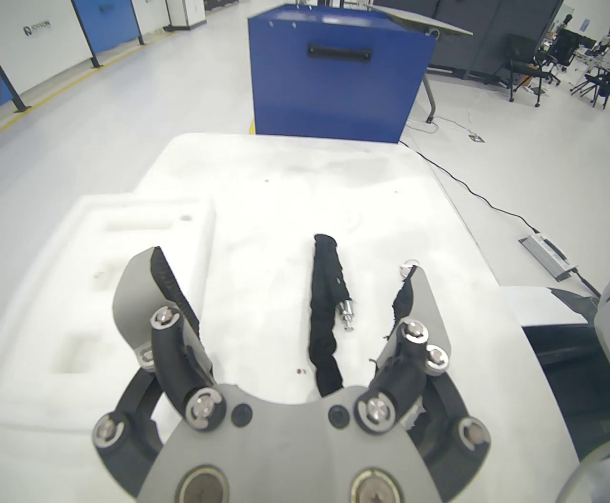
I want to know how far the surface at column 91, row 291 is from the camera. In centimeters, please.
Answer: The camera is 24.8 centimeters from the surface at column 91, row 291.
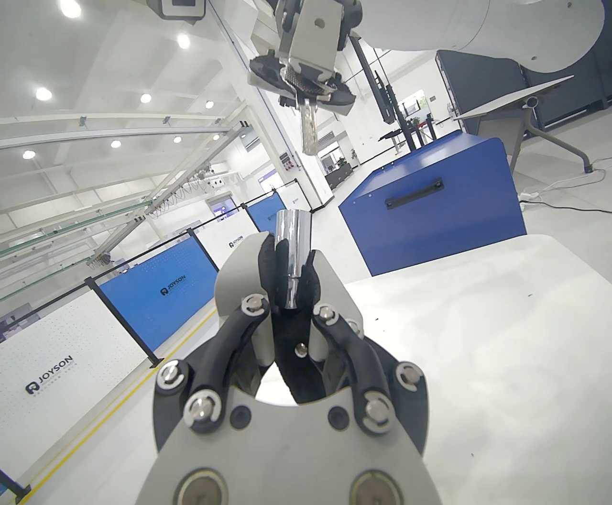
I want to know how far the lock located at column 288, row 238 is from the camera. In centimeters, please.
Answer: The camera is 11.3 centimeters from the lock located at column 288, row 238.
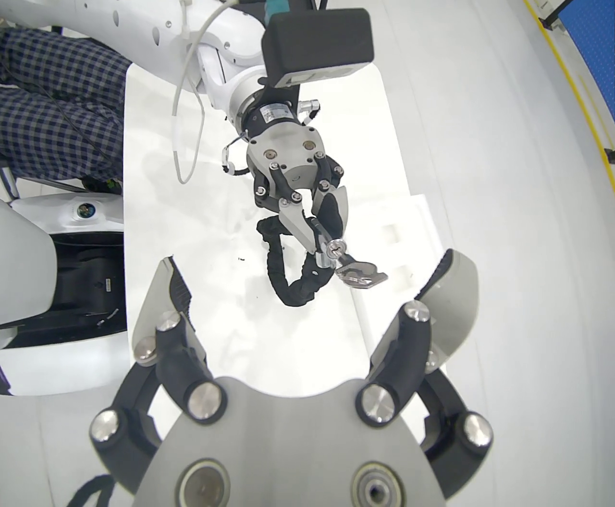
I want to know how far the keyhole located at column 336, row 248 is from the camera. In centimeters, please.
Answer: The camera is 17.8 centimeters from the keyhole located at column 336, row 248.
